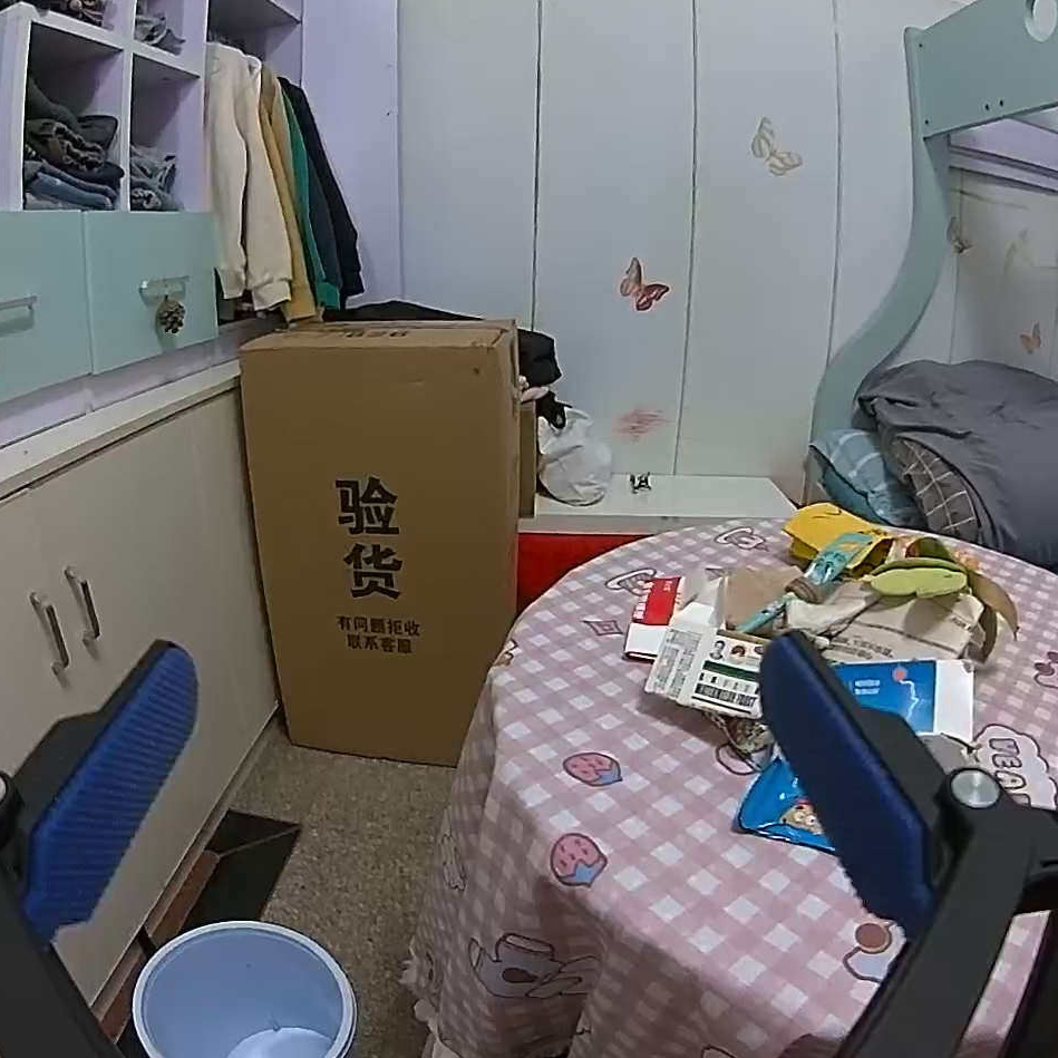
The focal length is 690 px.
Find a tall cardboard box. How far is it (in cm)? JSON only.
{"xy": [379, 436], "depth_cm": 109.8}
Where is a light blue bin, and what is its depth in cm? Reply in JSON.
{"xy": [243, 1010], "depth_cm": 63.2}
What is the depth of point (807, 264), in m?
1.59
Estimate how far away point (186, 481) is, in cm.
99.2
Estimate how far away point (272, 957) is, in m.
0.62
